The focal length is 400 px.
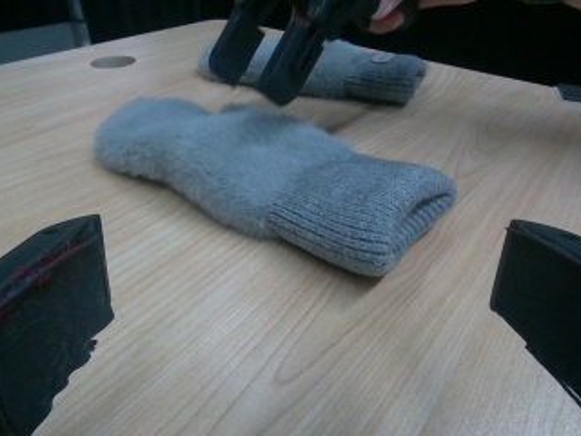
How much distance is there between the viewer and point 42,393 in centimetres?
6.4

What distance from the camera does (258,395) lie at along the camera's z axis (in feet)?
0.454

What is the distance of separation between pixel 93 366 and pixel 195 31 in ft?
1.823

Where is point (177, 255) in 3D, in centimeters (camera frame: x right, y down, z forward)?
(-5.7, 1.9, 19.3)

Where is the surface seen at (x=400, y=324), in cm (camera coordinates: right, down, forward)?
(4.6, 4.4, 16.8)

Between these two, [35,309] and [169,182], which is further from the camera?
[169,182]

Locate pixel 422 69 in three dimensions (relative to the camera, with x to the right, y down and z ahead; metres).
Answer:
(0.116, -0.131, 0.357)

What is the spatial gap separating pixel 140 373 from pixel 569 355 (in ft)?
0.424

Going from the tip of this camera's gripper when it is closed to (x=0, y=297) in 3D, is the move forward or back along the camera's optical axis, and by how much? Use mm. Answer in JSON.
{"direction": "back", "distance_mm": 59}

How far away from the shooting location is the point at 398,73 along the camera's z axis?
0.349 meters

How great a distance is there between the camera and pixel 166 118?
9.85 inches

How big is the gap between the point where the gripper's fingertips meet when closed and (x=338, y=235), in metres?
0.062

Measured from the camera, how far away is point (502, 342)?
0.163 m

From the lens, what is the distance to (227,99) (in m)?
0.364

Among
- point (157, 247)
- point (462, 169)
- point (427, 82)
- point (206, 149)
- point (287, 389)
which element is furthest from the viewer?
point (427, 82)

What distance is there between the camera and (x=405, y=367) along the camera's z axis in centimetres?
15.1

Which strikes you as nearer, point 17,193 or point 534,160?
point 17,193

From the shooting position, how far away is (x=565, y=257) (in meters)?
0.075

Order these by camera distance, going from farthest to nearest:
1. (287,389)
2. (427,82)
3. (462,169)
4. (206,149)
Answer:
(427,82)
(462,169)
(206,149)
(287,389)

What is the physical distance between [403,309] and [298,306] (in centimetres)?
4.5

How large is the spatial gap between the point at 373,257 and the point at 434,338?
0.041 meters

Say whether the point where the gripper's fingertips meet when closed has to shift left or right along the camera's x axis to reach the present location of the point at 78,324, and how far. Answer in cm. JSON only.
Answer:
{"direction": "left", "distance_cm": 4.3}

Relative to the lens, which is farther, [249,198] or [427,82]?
[427,82]

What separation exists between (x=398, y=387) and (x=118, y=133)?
21.3 centimetres

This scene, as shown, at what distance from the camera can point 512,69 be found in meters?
0.510

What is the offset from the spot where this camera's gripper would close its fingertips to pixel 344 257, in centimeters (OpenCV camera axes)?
(2.1, 0.9, 5.9)

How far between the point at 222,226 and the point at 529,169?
8.40 inches
